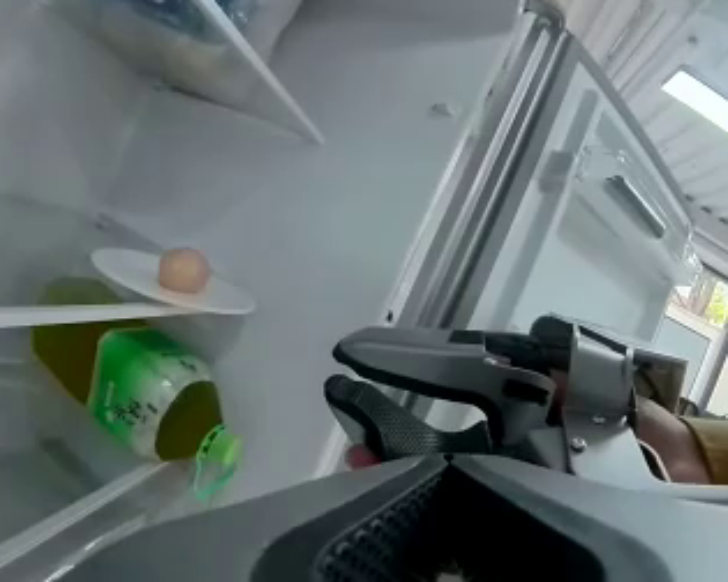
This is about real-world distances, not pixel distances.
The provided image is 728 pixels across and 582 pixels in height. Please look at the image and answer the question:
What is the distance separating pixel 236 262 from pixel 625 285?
55.1 centimetres

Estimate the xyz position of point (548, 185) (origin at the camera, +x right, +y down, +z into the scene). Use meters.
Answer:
(0.199, -0.118, 0.337)

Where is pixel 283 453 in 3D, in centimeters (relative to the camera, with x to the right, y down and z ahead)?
(-9.9, 18.7, 39.4)

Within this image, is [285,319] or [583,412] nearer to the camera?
[583,412]

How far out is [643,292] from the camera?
473 millimetres

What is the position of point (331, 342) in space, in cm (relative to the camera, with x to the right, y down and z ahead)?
(-3.5, 5.5, 37.9)

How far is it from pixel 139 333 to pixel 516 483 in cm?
38.9

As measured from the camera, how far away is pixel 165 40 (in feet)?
0.917

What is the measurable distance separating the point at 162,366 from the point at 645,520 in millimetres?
368

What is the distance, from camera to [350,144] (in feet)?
1.223

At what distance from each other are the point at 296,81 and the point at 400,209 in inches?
8.06

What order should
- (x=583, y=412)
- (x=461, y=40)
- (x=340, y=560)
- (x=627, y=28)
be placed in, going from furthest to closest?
1. (x=627, y=28)
2. (x=461, y=40)
3. (x=583, y=412)
4. (x=340, y=560)

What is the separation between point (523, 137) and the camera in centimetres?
33.3

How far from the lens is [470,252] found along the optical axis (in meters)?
0.346

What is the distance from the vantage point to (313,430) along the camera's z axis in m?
0.385

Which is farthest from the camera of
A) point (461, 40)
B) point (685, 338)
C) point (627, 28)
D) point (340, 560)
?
point (685, 338)

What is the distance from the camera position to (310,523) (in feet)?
0.246

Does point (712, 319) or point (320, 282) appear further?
point (712, 319)

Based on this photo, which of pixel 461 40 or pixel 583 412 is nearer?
pixel 583 412

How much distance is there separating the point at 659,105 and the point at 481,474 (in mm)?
2797

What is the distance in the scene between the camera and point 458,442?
0.175 meters

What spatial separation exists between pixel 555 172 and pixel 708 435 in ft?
1.022

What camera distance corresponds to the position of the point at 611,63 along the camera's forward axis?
1593 mm
